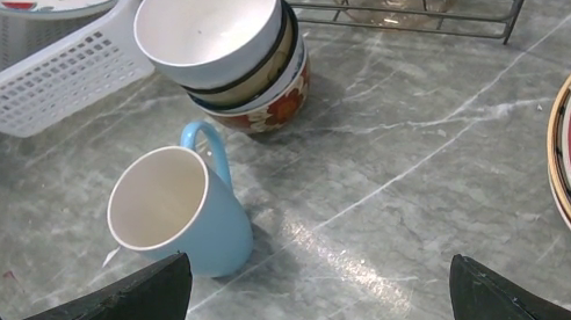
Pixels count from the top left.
Query: Side of the bowl at pixel (x=207, y=23) with respect to the end effector: left or right?
1: left 2: right
Result: 1
Query: Tell the distance of the fingers tips to the light blue mug.
1: 71 millimeters 2: 261 millimeters 3: 169 millimeters 4: 109 millimeters
Result: 2
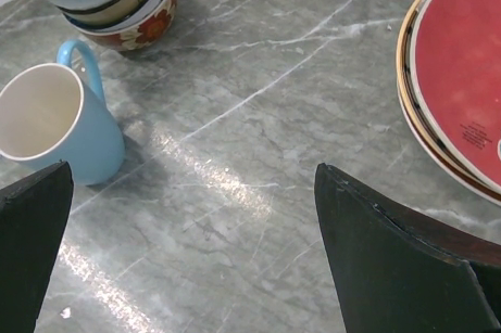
Query: Side of the light blue mug with respect to the end effector: left or right?
1: right 2: left
Result: 2
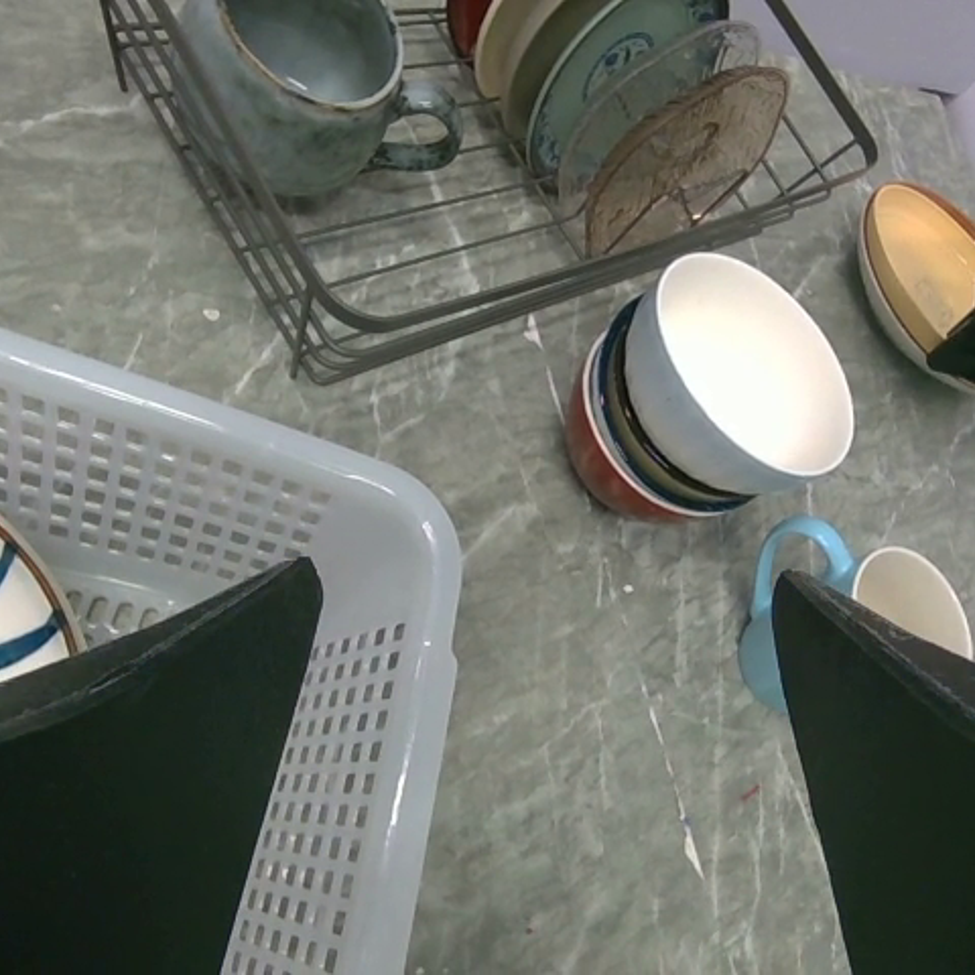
Query: Side of the tan plate at pixel (x=691, y=153) with respect to the end effector: left or right?
1: right 2: left
Result: 1
